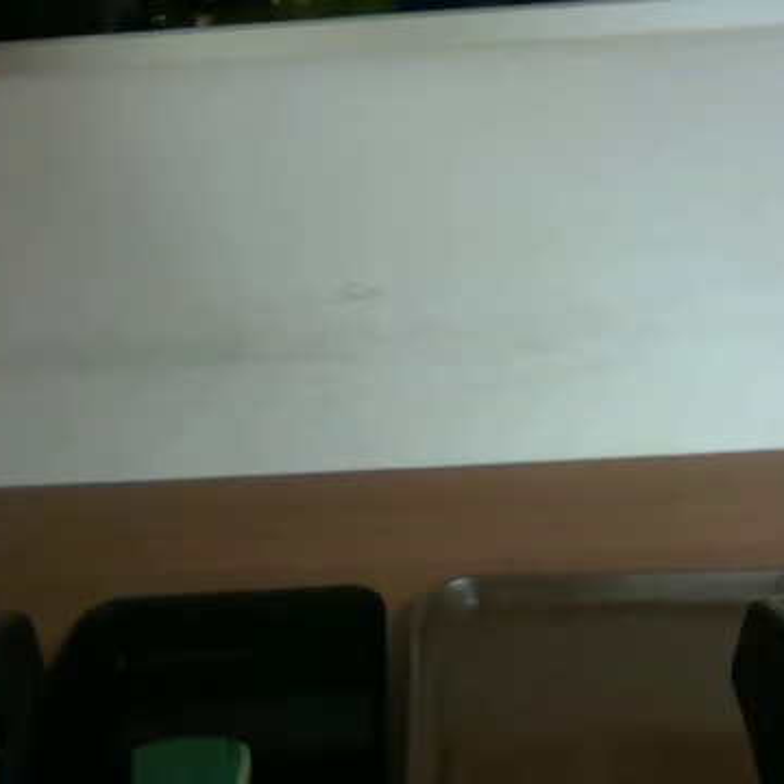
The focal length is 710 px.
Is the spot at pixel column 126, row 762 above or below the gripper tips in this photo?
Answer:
below
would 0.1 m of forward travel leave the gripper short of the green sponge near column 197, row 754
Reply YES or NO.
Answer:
YES
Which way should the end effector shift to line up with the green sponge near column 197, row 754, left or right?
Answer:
left
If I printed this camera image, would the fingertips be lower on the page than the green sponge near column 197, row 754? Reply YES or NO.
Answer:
NO
